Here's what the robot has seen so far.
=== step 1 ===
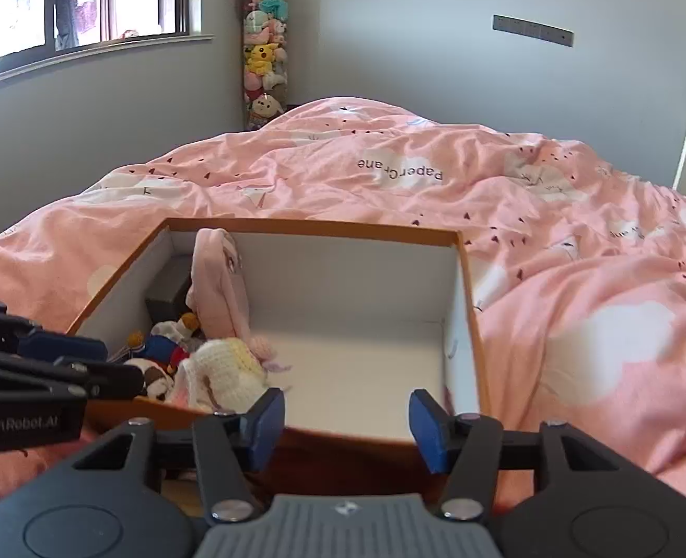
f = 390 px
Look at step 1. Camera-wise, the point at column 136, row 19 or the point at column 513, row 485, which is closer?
The point at column 513, row 485
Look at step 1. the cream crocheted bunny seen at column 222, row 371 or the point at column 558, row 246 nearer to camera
The cream crocheted bunny seen at column 222, row 371
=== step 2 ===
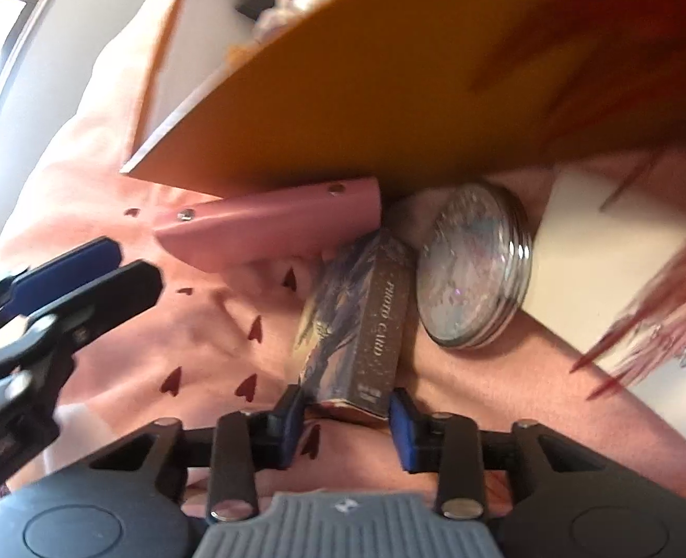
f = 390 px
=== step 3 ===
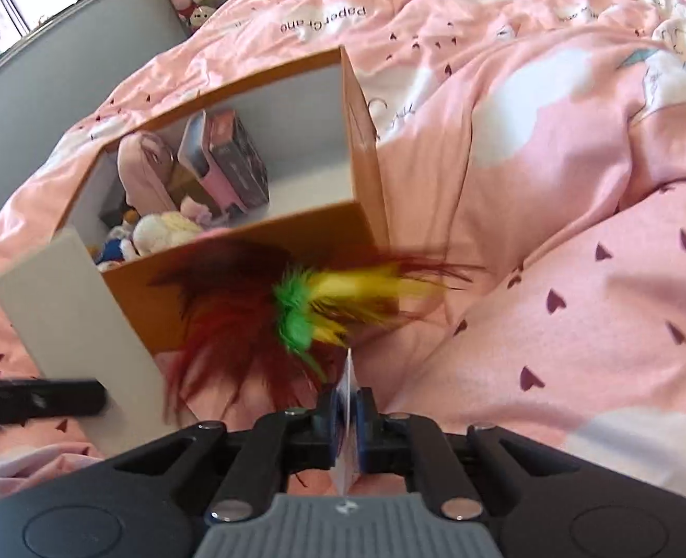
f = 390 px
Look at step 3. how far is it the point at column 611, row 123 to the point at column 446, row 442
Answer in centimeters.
Approx. 21.6 cm
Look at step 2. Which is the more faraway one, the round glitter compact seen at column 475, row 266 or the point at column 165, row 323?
The point at column 165, row 323
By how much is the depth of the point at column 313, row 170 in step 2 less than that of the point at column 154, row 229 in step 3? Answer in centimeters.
13.7 cm
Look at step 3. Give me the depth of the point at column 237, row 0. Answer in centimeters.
Approx. 101.4 cm
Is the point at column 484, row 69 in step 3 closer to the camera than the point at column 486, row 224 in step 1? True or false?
True
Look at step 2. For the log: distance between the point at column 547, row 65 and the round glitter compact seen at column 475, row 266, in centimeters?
Approx. 7.8 cm
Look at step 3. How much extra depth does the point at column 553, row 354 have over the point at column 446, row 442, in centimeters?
Approx. 6.0 cm
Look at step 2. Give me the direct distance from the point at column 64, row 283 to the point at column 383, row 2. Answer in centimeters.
Approx. 15.1 cm
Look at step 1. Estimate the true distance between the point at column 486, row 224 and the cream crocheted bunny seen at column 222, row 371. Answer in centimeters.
Approx. 49.1 cm
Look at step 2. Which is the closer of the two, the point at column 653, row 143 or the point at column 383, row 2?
The point at column 383, row 2
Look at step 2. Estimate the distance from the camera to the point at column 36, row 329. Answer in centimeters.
Approx. 8.5 cm
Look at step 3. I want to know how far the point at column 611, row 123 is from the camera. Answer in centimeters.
Approx. 18.1 cm
